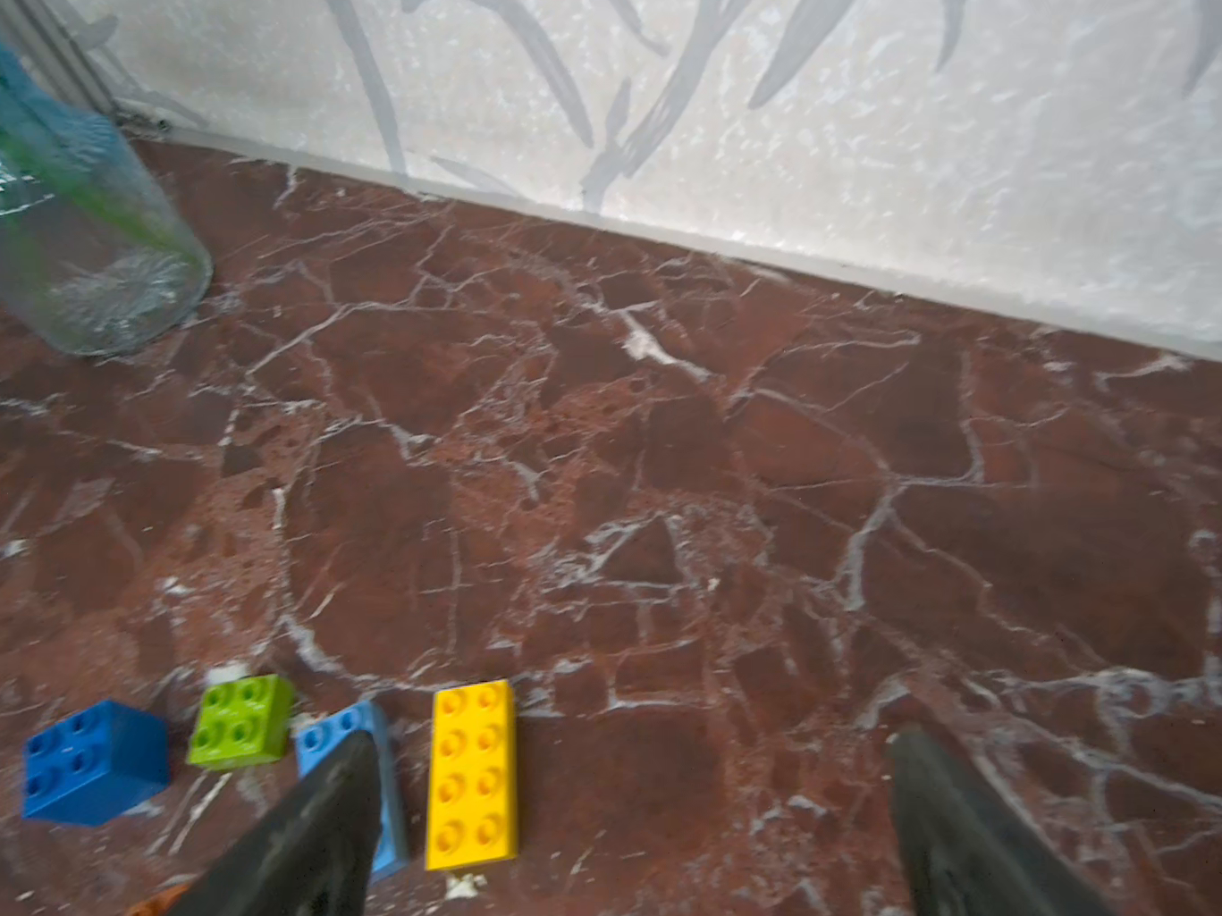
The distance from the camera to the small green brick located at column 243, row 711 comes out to 28 cm.
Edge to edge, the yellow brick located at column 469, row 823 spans 4 cm.
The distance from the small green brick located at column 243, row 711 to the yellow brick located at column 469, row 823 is 12 cm.
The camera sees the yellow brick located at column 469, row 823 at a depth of 25 cm.
